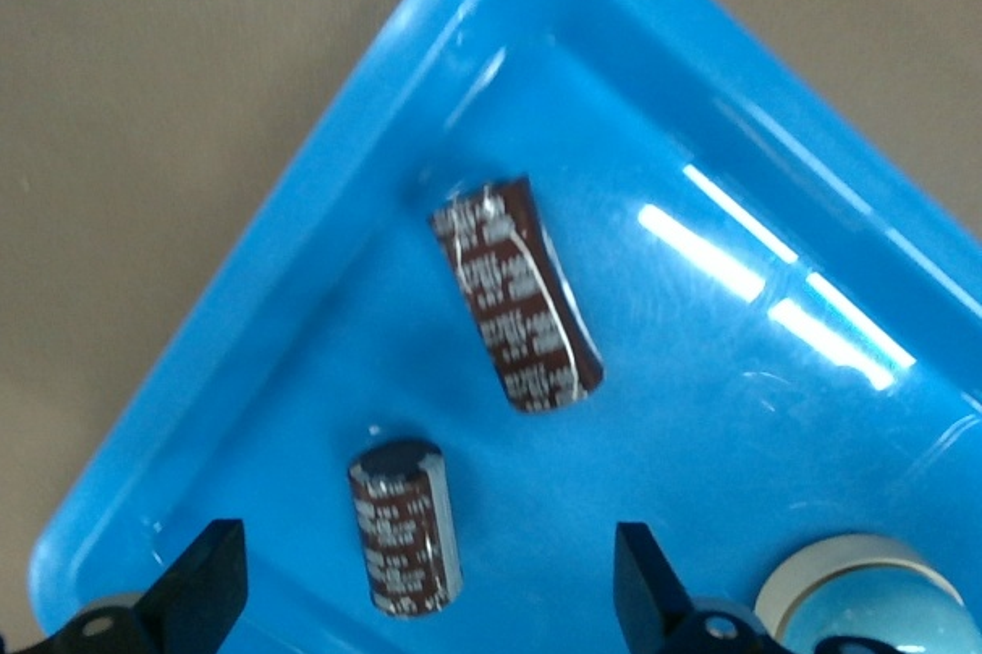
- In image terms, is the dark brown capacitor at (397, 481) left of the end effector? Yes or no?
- yes
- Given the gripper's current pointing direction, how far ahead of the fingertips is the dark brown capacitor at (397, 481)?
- 1.6 cm
